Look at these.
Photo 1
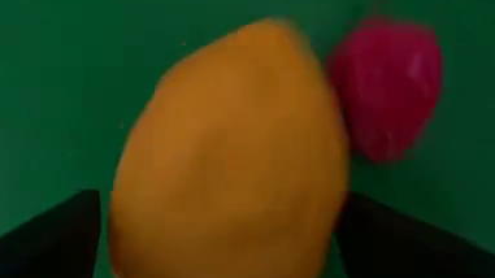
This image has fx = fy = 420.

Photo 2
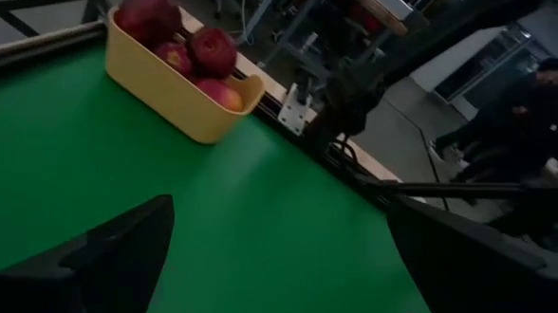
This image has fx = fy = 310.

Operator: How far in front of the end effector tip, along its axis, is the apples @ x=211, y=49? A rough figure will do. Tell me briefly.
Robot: Close to 33 cm.
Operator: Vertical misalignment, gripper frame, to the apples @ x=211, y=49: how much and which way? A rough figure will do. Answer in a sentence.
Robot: Jog 5 cm up.
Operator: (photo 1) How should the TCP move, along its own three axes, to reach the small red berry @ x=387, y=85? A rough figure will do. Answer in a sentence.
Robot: It needs 4 cm to the right, 3 cm up and 1 cm forward.
